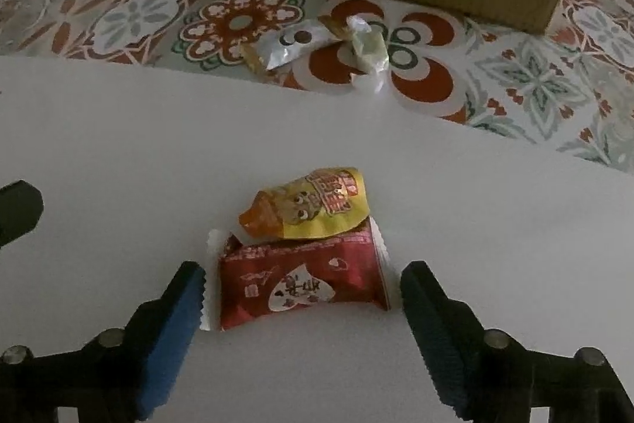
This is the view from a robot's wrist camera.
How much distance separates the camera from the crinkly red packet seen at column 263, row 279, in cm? I'd estimate 10.8 centimeters.
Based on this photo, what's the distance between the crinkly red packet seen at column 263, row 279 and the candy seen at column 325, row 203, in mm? roughly 32 millimeters
